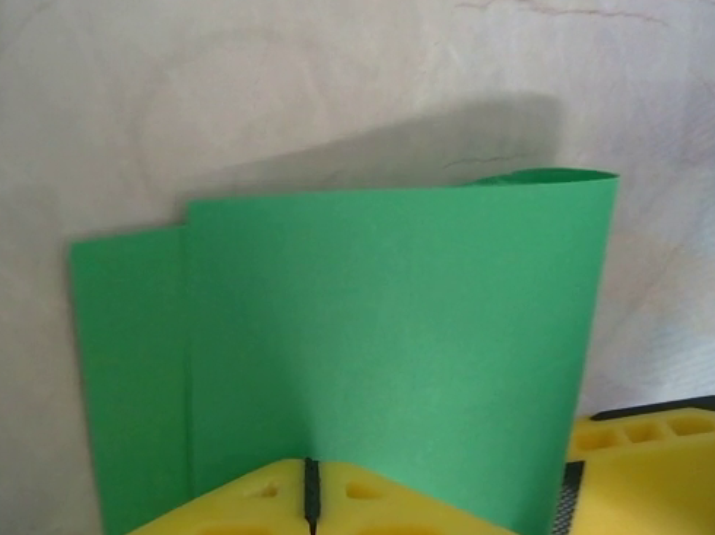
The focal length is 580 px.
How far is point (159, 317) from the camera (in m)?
0.073
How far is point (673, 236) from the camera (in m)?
0.172
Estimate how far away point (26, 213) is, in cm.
6.1
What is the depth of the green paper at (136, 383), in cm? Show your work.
Physical span ≈ 1.3 cm
Edges: (84, 385), (186, 382)
Apparent span = √((186 - 84)² + (385 - 382)²) = 102 px
Depth = focal length × physical span / apparent span = 580 × 1.3 / 102 = 7.4 cm
